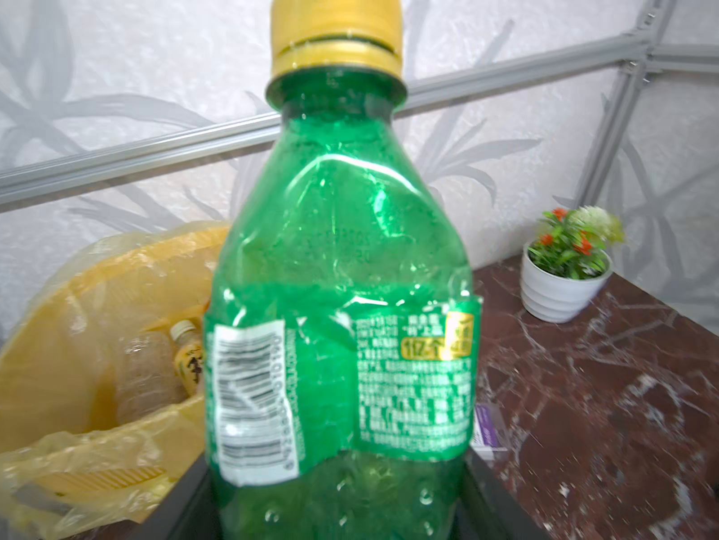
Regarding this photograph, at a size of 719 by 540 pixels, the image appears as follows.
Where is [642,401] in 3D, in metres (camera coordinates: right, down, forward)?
(0.426, 0.185, 0.488)

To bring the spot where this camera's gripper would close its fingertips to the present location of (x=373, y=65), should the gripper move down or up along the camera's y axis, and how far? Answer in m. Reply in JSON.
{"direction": "up", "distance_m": 0.094}

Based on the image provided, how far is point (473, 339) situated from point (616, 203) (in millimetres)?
844

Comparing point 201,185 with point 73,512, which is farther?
point 201,185

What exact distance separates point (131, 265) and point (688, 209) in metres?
0.926

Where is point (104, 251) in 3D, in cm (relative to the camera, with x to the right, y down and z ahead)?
(-31.4, -2.1, 34.9)

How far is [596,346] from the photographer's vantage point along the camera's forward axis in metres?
0.562

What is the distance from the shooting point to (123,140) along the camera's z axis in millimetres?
387

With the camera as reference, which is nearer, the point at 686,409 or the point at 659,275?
the point at 686,409

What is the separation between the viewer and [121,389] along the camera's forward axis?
0.324m

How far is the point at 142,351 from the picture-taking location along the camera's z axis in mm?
348

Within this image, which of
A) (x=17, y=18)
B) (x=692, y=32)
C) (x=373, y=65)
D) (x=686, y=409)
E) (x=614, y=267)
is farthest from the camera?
(x=614, y=267)

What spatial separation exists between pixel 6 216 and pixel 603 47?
957 mm

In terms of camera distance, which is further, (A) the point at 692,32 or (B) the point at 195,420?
(A) the point at 692,32

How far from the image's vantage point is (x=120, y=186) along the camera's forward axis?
0.413 meters

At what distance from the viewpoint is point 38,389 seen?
10.33 inches

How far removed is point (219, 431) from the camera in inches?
2.31

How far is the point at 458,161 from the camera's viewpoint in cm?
59.9

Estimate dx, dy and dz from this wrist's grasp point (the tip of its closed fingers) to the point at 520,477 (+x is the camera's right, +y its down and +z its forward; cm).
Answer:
(22.3, 21.1, 33.0)

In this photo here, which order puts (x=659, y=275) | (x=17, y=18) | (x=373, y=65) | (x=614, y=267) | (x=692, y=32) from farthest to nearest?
(x=614, y=267)
(x=659, y=275)
(x=692, y=32)
(x=17, y=18)
(x=373, y=65)

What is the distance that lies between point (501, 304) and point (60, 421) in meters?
0.698

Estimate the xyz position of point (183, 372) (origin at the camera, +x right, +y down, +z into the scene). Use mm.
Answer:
(-218, 118, 358)

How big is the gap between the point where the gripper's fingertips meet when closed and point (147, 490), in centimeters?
23.0

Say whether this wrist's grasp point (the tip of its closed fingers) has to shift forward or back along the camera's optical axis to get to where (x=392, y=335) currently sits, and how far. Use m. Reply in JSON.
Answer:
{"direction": "back", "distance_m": 0.028}

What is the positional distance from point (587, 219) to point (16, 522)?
2.519 feet

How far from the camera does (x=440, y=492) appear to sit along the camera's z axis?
0.069m

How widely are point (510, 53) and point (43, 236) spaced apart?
2.530 feet
